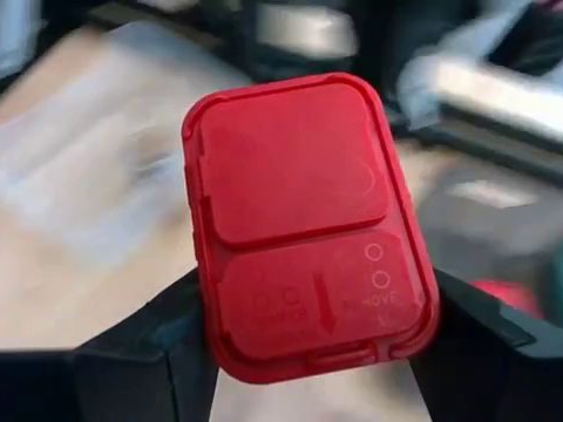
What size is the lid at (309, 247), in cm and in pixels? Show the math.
Actual size ≈ 6.5 cm
Edge pixels: (280, 82), (332, 371)
Size in the image = sqrt((332 - 280)^2 + (371 - 82)^2) = 294 px
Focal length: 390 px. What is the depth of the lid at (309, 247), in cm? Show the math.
Distance from the camera = focal length * actual size / size in the image = 390 * 6.5 / 294 = 8.6 cm
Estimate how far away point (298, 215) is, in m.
0.083
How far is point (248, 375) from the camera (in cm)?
7.8
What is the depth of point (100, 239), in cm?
32.6
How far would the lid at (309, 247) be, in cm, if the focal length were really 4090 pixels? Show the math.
Distance from the camera = focal length * actual size / size in the image = 4090 * 6.5 / 294 = 90.4 cm
